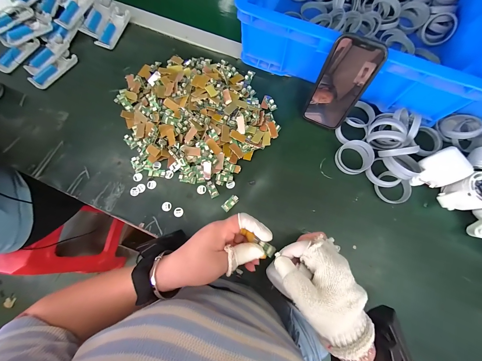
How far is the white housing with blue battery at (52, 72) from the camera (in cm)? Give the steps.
Edge pixels: (33, 85), (77, 57)
Real size ≈ 11.6 cm
Size in pixels = sqrt((77 - 33)^2 + (85 - 57)^2) = 52 px
Focal length ≈ 210 px
Distance = focal length * real size / size in pixels = 210 * 11.6 / 52 = 46.8 cm
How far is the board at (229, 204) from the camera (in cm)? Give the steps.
Edge pixels: (236, 196), (223, 210)
Real size ≈ 3.5 cm
Size in pixels = sqrt((236 - 223)^2 + (210 - 196)^2) = 19 px
Distance = focal length * real size / size in pixels = 210 * 3.5 / 19 = 38.7 cm
